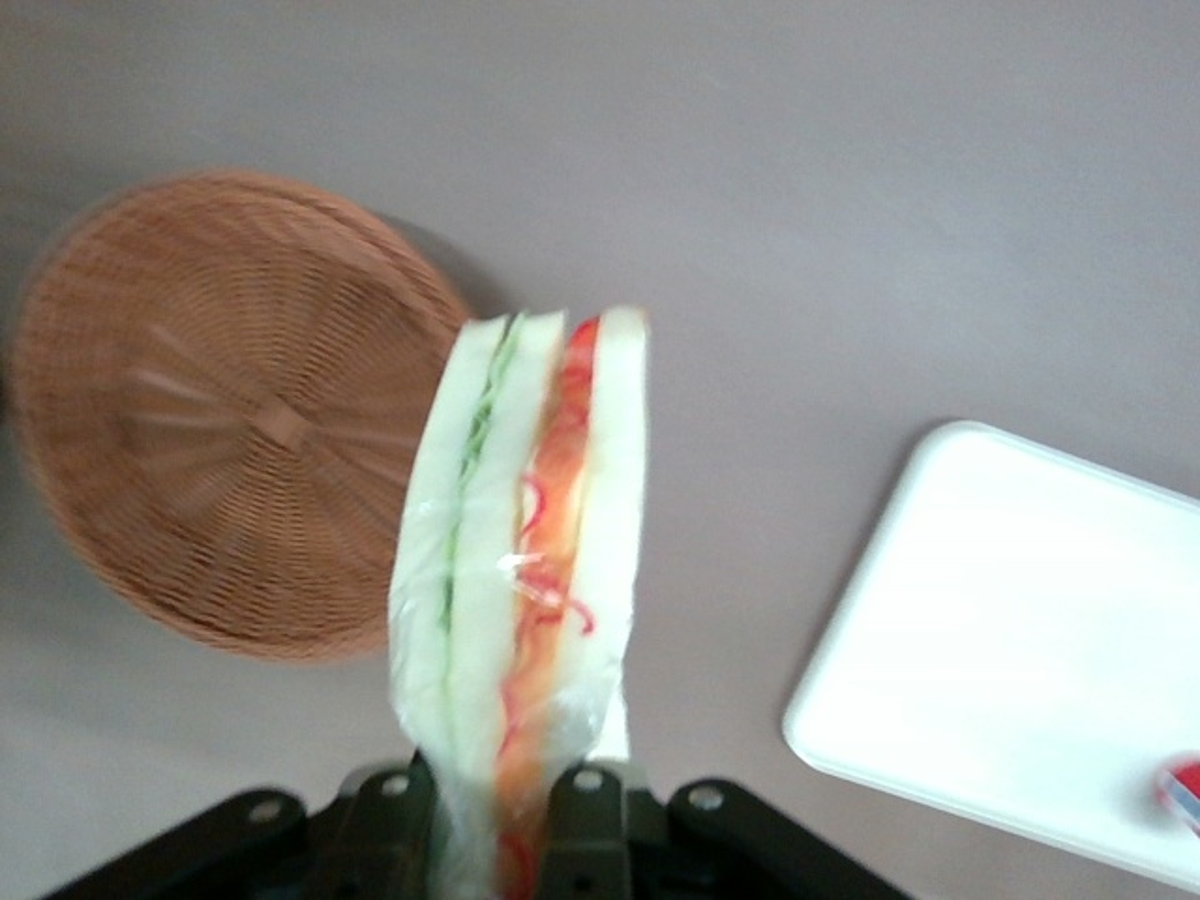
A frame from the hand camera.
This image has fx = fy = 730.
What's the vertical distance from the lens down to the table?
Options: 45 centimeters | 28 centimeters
45 centimeters
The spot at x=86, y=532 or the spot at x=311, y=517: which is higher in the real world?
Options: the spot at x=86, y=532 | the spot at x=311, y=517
the spot at x=86, y=532
